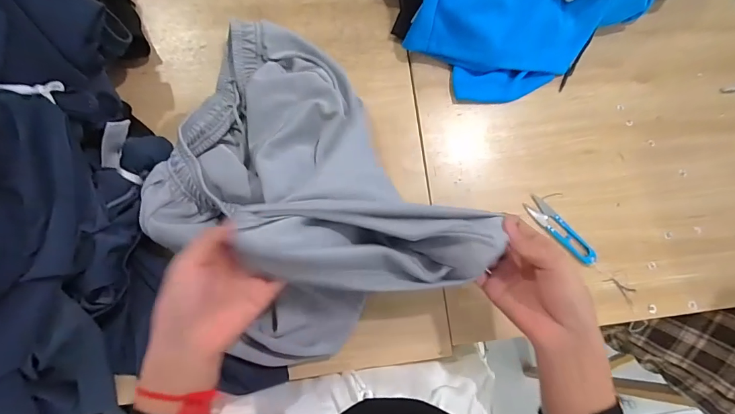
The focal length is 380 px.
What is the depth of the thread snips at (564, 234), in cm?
52.8
